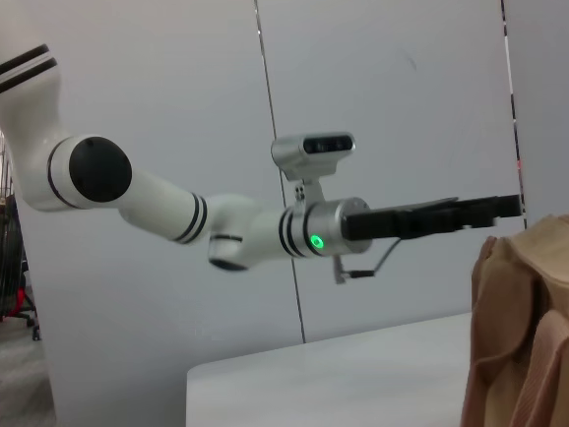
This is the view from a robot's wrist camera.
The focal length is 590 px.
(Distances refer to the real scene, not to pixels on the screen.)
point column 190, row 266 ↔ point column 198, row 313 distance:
7.6 cm
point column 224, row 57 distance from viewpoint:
92.2 cm
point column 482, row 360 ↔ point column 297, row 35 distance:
67.7 cm
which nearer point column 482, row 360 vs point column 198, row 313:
Point column 482, row 360
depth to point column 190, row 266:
93.3 cm
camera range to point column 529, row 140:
100.2 cm
